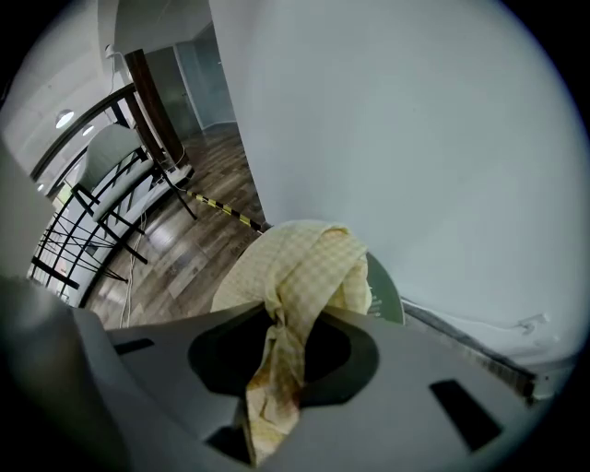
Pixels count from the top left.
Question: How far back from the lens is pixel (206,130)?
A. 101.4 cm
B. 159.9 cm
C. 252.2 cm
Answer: C

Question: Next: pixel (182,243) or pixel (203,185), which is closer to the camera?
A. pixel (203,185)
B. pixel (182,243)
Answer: B

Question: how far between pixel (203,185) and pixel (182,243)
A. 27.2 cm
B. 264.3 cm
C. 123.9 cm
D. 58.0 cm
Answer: D

